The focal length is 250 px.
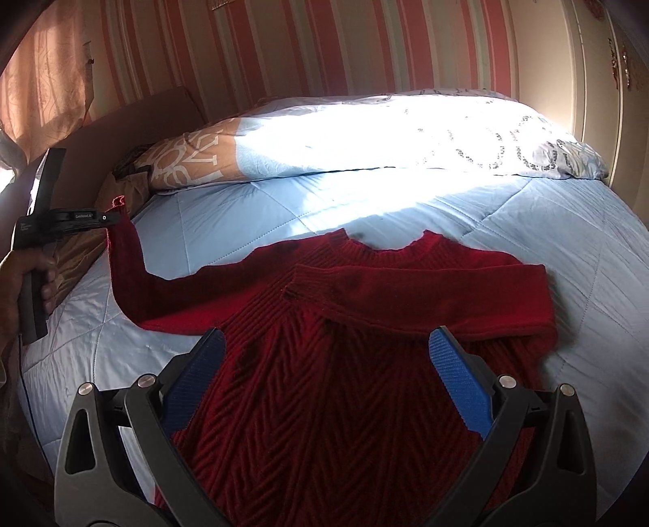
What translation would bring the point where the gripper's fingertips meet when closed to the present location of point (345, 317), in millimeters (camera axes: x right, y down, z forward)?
(23, 30, 155)

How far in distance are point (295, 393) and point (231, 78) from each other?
183.0 centimetres

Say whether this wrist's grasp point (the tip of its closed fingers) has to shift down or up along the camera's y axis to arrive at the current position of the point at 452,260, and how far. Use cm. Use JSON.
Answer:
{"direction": "up", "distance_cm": 3.5}

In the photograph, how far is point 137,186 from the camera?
0.769 m

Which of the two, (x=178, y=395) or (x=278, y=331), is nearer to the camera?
(x=178, y=395)

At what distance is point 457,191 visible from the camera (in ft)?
1.550

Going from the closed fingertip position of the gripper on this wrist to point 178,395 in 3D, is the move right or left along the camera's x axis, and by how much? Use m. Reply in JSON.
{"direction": "left", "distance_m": 0.051}

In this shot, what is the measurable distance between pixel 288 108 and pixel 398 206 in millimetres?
540

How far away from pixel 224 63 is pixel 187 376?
1887 millimetres

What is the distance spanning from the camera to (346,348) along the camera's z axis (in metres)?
0.263

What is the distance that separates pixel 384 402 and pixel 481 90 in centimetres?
152.6

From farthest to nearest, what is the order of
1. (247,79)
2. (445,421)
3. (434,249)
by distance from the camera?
(247,79)
(434,249)
(445,421)

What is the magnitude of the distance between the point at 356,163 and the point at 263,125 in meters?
0.317

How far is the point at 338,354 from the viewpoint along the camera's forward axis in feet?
0.848

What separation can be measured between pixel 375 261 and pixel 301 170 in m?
0.416

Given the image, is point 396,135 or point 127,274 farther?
point 396,135

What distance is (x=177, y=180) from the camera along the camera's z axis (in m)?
0.759

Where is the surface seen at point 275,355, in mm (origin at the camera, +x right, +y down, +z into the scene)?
(-57, 110, 271)

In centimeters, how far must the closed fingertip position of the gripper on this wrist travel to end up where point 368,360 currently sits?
14.3

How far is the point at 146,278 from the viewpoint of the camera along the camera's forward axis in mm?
346

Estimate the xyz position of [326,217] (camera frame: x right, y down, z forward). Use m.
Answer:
(0.005, -0.083, 0.483)

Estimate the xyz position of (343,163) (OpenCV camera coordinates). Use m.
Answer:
(0.050, -0.253, 0.626)

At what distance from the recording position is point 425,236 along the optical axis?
370 millimetres

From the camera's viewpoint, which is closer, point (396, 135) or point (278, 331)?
point (278, 331)

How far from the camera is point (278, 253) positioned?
1.310ft

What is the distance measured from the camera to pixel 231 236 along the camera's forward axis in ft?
1.653

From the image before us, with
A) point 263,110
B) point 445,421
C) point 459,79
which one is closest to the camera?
point 445,421
